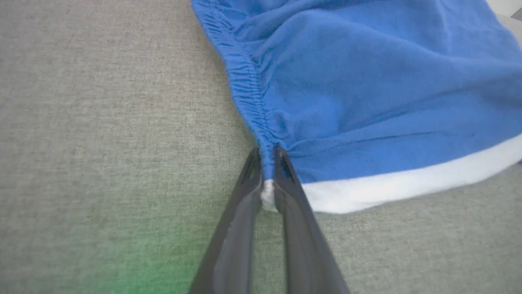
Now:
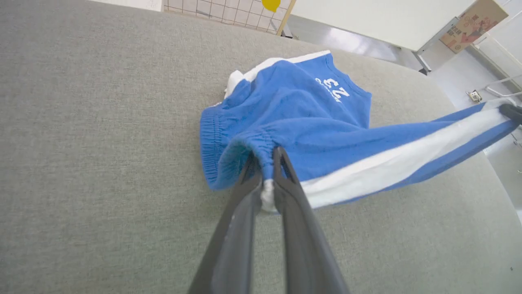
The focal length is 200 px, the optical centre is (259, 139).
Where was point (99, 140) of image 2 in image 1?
[153, 72]
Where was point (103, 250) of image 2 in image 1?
[158, 251]
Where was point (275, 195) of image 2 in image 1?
on the gripper
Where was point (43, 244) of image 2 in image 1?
[59, 232]
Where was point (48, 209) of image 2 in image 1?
[73, 172]
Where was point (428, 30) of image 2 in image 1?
out of view
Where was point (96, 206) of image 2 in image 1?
[146, 171]
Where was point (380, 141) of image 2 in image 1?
moved
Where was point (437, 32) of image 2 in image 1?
out of view
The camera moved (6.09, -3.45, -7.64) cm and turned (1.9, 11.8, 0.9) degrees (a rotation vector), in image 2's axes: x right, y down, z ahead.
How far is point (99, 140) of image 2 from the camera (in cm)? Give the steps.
Same point in image 1: (153, 72)
Lens distortion: small
With the camera's turn undone = (153, 72) rotated by (-1.9, -11.8, -0.9) degrees = (93, 72)
Shift in y = 72 - 140 = -68 px
Pixels from centre = 72 - 139 = -67 px
Depth = (focal length × move down - pixels from centre × move ahead) / shift = (200 × (-3.45) - (-67) × (-7.64)) / (-68) = (-690 - 511.88) / (-68) = -1201.88 / (-68) = 17.7 cm
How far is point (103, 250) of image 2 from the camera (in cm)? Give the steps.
Same point in image 1: (158, 251)
Lens distortion: too large to triangulate
Estimated depth ≈ 14.5 cm
